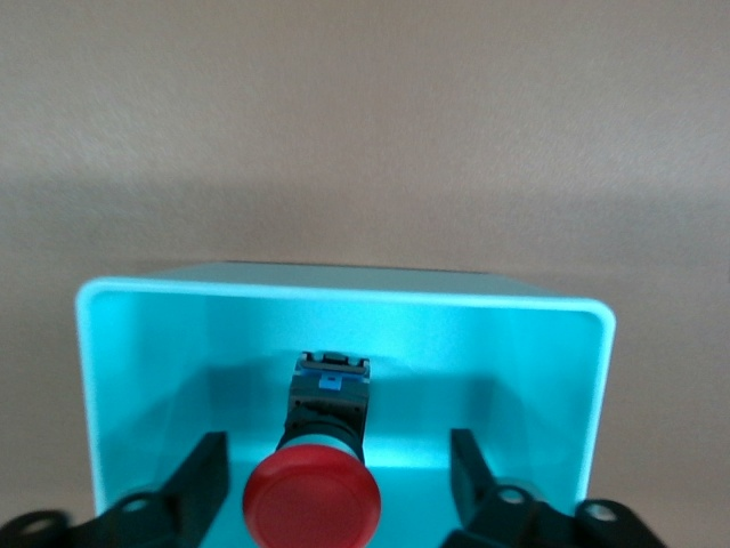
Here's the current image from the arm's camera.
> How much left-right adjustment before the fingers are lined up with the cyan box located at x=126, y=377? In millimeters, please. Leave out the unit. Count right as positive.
-62
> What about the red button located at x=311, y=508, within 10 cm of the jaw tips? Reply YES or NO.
YES
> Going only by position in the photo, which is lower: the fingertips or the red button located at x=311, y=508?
the red button located at x=311, y=508
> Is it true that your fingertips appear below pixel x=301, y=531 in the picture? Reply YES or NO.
NO
